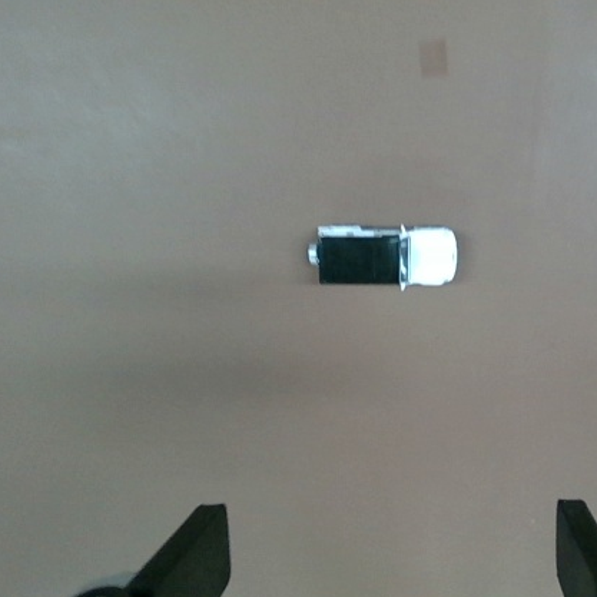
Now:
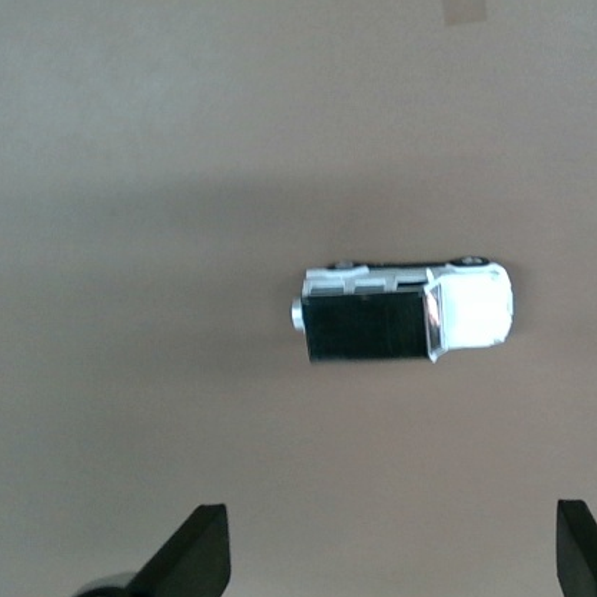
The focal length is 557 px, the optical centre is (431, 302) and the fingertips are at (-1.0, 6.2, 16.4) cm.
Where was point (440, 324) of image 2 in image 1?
[408, 265]
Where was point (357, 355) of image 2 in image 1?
[352, 281]
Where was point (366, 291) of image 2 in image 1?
[361, 237]
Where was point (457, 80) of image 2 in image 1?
[426, 110]
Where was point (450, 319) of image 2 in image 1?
[414, 263]
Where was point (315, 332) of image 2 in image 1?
[325, 262]
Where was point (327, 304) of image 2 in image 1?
[335, 242]
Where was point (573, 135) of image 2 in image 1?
[499, 149]
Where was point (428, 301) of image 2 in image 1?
[401, 246]
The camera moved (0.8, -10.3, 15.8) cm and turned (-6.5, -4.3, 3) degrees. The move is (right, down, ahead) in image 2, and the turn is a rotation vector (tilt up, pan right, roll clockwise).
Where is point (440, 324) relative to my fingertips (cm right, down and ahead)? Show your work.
Same point in image 1: (408, 265)
Lens distortion: small
With the camera's turn undone = (408, 265) rotated by (6.5, 4.3, -3) degrees = (446, 201)
Disparity in y = 201 − 324 = -123 px
Pixels from centre = 201 − 302 = -101 px
Depth = (focal length × move down − pixels from centre × move ahead) ÷ disparity = (557 × (-10.3) − (-101) × 15.8) ÷ (-123) = (-5737.1 − (-1595.8)) ÷ (-123) = -4141.3 ÷ (-123) = 33.7 cm
Right of the camera = (x − centre x) × depth ÷ focal length = (440 − 431) × 33.7 ÷ 557 = 0.5 cm
Down from the camera = (y − centre y) × depth ÷ focal length = (324 − 302) × 33.7 ÷ 557 = 1.3 cm
Offset = (right, down, depth) − fingertips = (0.5, 1.3, 33.7) − (-1.0, 6.2, 16.4) = (1.5, -4.9, 17.3) cm
If I closed now, would that point be between the fingertips? no
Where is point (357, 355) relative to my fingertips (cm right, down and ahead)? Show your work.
Same point in image 1: (352, 281)
Lens distortion: small
With the camera's turn undone = (352, 281) rotated by (6.5, 4.3, -3) degrees = (391, 221)
Disparity in y = 221 − 355 = -134 px
Pixels from centre = 221 − 302 = -81 px
Depth = (focal length × move down − pixels from centre × move ahead) ÷ disparity = (557 × (-10.3) − (-81) × 15.8) ÷ (-134) = (-5737.1 − (-1279.8)) ÷ (-134) = -4457.3 ÷ (-134) = 33.3 cm
Right of the camera = (x − centre x) × depth ÷ focal length = (357 − 431) × 33.3 ÷ 557 = -4.4 cm
Down from the camera = (y − centre y) × depth ÷ focal length = (355 − 302) × 33.3 ÷ 557 = 3.2 cm
Offset = (right, down, depth) − fingertips = (-4.4, 3.2, 33.3) − (-1.0, 6.2, 16.4) = (-3.4, -3.0, 16.9) cm
If I closed now, would that point be between the fingertips? no
